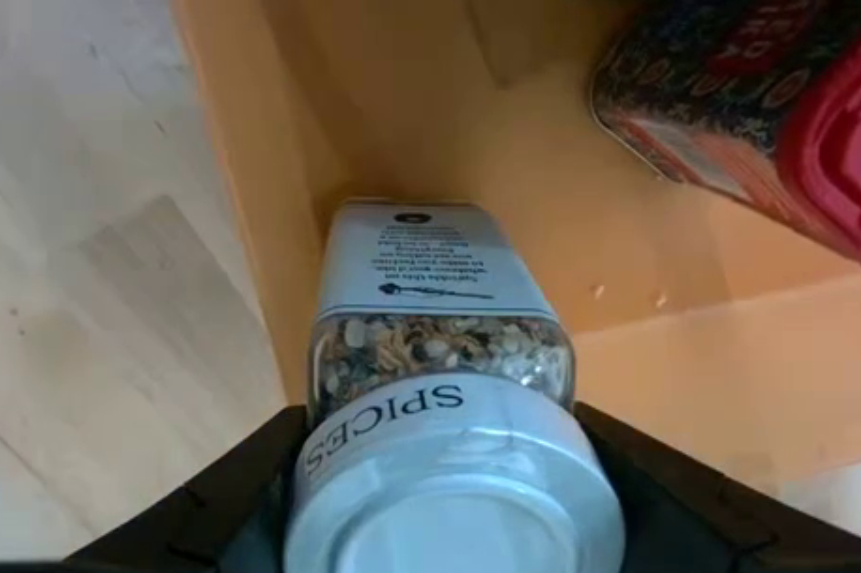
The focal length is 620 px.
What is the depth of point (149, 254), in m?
0.167
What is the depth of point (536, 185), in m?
0.170
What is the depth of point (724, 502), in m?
0.069
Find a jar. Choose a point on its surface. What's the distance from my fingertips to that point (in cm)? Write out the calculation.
Where the fingertips would meet: pixel (455, 443), depth ≈ 10.9 cm
Jar: pixel (453, 545), depth ≈ 7.9 cm
Ahead = object depth - fingertip depth = 7.9 - 10.9 = -3.0 cm
Right of the fingertips ≈ -0.3 cm
Down from the fingertips ≈ 0.8 cm
Straight-line distance = √(ahead² + right² + down²) = √((-3.0)² + (-0.3)² + 0.8²) = 3.1 cm
